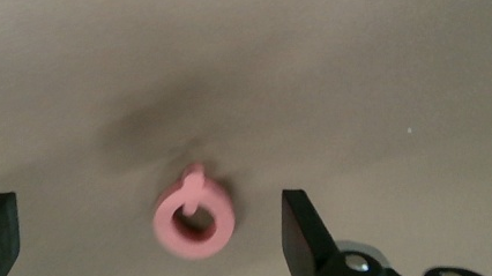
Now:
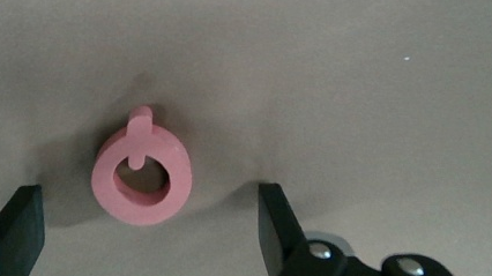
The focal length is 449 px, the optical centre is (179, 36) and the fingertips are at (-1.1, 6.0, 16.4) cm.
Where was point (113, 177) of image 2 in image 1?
[171, 220]
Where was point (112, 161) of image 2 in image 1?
[171, 207]
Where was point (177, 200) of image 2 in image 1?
[222, 238]
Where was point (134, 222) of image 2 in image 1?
[186, 256]
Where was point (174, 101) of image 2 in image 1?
[220, 158]
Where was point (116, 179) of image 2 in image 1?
[173, 222]
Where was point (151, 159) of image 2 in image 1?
[203, 206]
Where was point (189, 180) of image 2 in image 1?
[233, 223]
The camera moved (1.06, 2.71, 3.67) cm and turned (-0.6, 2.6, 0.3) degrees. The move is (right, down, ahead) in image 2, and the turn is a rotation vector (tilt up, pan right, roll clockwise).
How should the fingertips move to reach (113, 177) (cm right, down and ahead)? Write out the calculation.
In image 1: (171, 220)
Lens distortion: small
Without the rotation = (171, 220) rotated by (0.6, -2.6, -0.3) degrees = (152, 215)
Parallax in x = 152 - 113 = 39 px
Pixels from centre = 152 - 179 = -27 px
Depth = (focal length * move right - pixels from centre * move ahead) / parallax = (449 * 1.06 - (-27) * 3.67) / 39 = (475.94 - (-99.09)) / 39 = 575.03 / 39 = 14.7 cm
Right of the camera = (x - centre x) * depth / focal length = (113 - 179) * 14.7 / 449 = -2.2 cm
Down from the camera = (y - centre y) * depth / focal length = (177 - 36) * 14.7 / 449 = 4.6 cm
From the fingertips = (right, down, depth) - fingertips = (-2.2, 4.6, 14.7) - (-1.1, 6.0, 16.4) = (-1.1, -1.4, -1.7) cm
Would the fingertips close on that exact spot? maybe
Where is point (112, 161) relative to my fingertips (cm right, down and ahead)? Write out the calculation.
In image 1: (171, 207)
Lens distortion: small
Without the rotation = (171, 207) rotated by (0.6, -2.6, -0.3) degrees = (152, 202)
Parallax in y = 202 - 161 = 41 px
Pixels from centre = 202 - 36 = 166 px
Depth = (focal length * move down - pixels from centre * move ahead) / parallax = (449 * 2.71 - 166 * 3.67) / 41 = (1216.79 - 609.22) / 41 = 607.57 / 41 = 14.8 cm
Right of the camera = (x - centre x) * depth / focal length = (112 - 179) * 14.8 / 449 = -2.2 cm
Down from the camera = (y - centre y) * depth / focal length = (161 - 36) * 14.8 / 449 = 4.1 cm
From the fingertips = (right, down, depth) - fingertips = (-2.2, 4.1, 14.8) - (-1.1, 6.0, 16.4) = (-1.1, -1.9, -1.6) cm
Would the fingertips close on that exact spot? no
